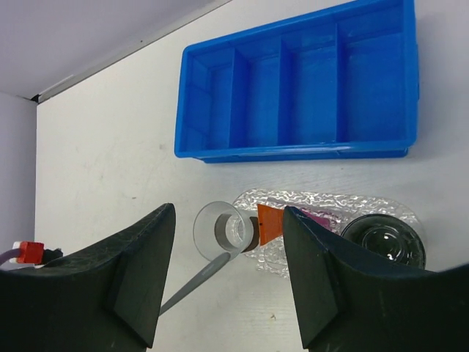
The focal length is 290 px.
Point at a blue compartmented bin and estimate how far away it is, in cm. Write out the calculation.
Position in the image: (319, 84)
Edges: (180, 84), (418, 77)
Apparent size = √((418 − 180)² + (84 − 77)²) = 238 px
Real size ≈ 35.0 cm
Distance = focal length × real size ÷ apparent size = 290 × 35.0 ÷ 238 = 42.6 cm
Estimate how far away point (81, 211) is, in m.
0.713
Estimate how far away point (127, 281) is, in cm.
8.3
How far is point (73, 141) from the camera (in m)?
0.769
